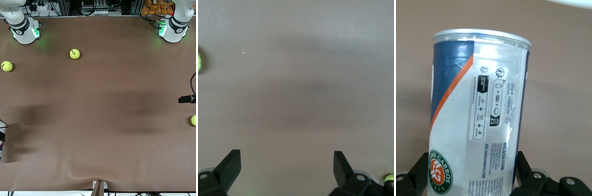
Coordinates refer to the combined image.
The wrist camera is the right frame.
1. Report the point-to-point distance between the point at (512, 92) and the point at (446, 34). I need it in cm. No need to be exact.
5
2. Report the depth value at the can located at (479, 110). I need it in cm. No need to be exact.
10
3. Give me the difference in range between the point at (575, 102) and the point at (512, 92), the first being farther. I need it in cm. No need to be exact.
15
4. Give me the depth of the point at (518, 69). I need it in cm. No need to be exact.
10
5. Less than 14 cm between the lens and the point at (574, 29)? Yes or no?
no
